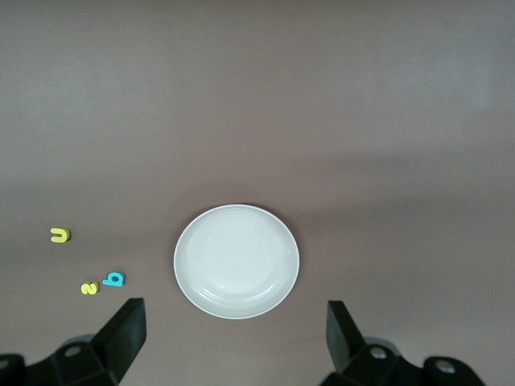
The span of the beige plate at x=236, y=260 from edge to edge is 20.1 centimeters.
